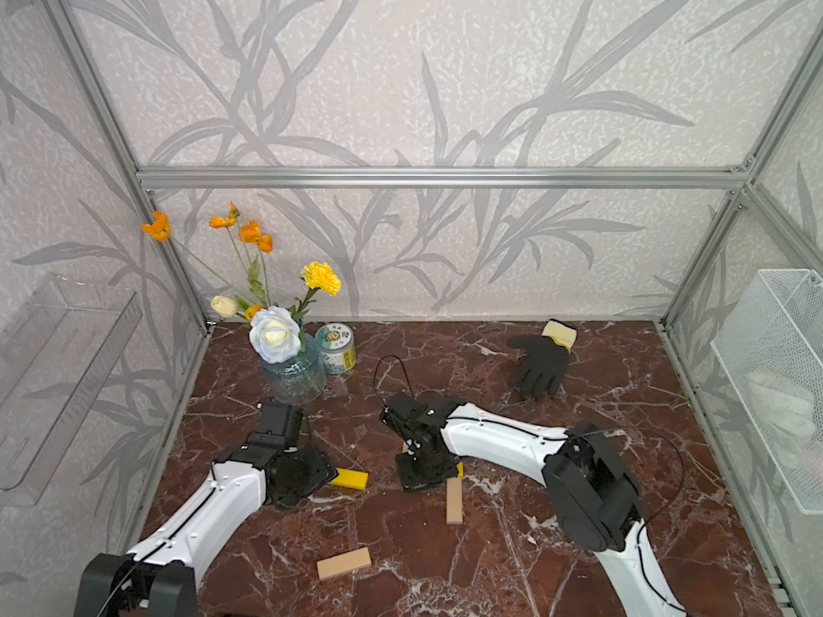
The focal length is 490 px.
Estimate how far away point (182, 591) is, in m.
0.420
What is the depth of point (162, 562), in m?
0.445
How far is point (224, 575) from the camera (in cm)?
85.0
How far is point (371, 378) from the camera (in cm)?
112.5
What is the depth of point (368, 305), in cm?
124.2
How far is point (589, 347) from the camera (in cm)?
118.8
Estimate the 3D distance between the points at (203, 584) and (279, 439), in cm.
34.9
